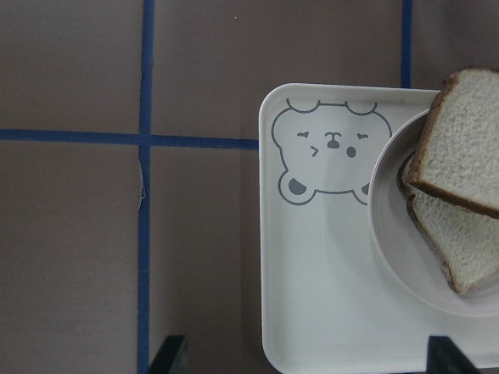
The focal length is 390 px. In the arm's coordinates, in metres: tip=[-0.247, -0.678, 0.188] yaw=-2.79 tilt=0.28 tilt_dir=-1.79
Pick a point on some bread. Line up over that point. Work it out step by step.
Bread: at (478, 156)
Where the gripper would land: (256, 294)
Error right in the image ≈ 0.172 m
Error up in the image ≈ 0.112 m
Image right, in the arm's axes = (cos(yaw), sin(yaw)) = (cos(-2.79), sin(-2.79)) = (-0.939, -0.344)
Image up, in the arm's axes = (-sin(yaw), cos(yaw)) = (0.344, -0.939)
Move = error right × image right + error up × image up = 0.172 × (-0.939, -0.344) + 0.112 × (0.344, -0.939) = (-0.123, -0.164) m
New position = tip + move = (-0.247, -0.678) + (-0.123, -0.164) = (-0.370, -0.842) m
Distance to move = √((-0.123)² + (-0.164)²) = 0.205 m
Lined up before moving (within 0.02 m)? 0.205 ≥ 0.02, so no
